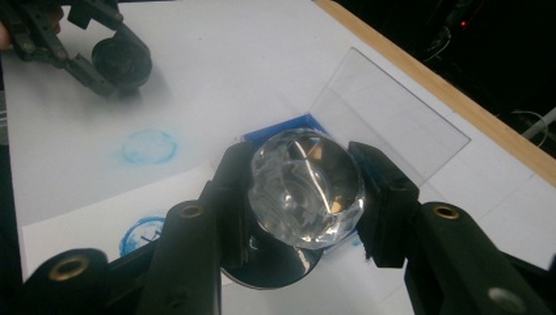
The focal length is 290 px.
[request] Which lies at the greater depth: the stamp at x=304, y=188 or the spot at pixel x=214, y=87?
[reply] the spot at pixel x=214, y=87
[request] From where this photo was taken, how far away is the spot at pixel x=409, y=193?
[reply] about 7.6 centimetres
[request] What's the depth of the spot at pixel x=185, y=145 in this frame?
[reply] about 28.1 centimetres
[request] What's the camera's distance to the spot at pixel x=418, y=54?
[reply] about 172.3 centimetres
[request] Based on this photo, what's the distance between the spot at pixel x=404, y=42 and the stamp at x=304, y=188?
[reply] about 161.4 centimetres
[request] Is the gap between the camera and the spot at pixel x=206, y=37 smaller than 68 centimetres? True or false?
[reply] true
